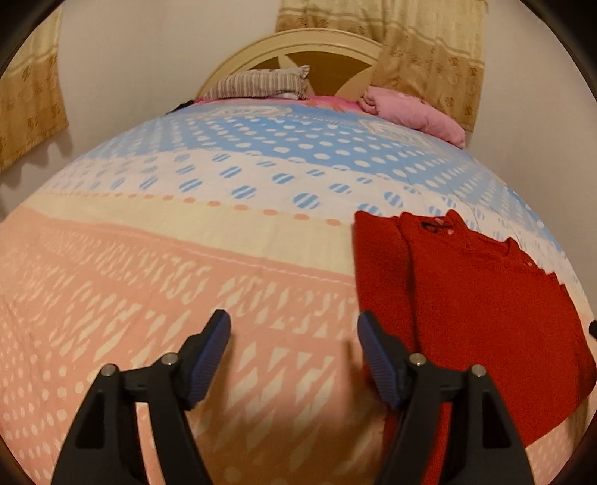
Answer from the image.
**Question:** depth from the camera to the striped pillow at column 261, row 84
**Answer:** Roughly 1048 millimeters from the viewpoint.

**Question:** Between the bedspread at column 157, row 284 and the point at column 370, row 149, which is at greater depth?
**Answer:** Looks like the point at column 370, row 149.

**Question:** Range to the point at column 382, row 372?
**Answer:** That's 76 millimeters.

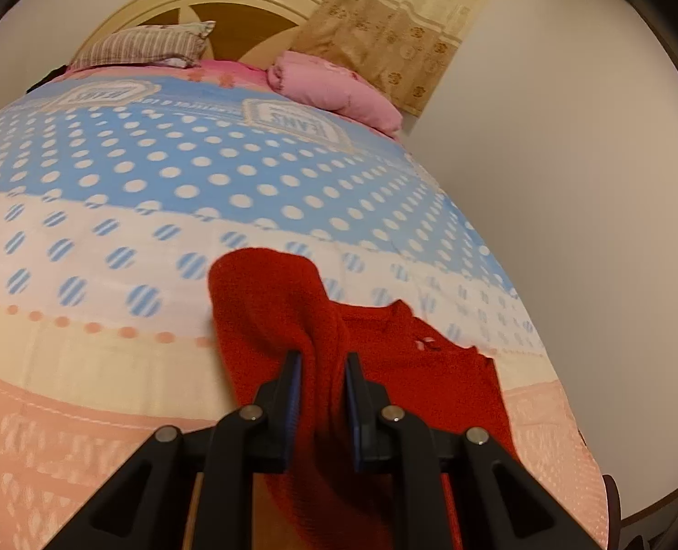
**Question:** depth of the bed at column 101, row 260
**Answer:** Roughly 192 millimeters from the viewpoint.

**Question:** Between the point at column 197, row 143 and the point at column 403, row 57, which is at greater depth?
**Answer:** Looks like the point at column 403, row 57.

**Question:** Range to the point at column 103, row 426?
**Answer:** That's 118 millimeters.

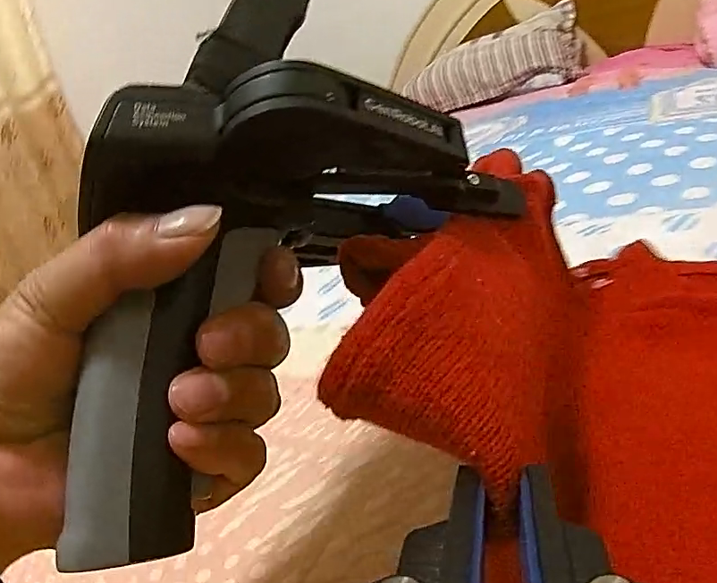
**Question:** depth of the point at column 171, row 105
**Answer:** Roughly 138 millimeters from the viewpoint.

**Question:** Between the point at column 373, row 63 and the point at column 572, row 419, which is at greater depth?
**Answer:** Looks like the point at column 373, row 63.

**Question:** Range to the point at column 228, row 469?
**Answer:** That's 148 millimeters.

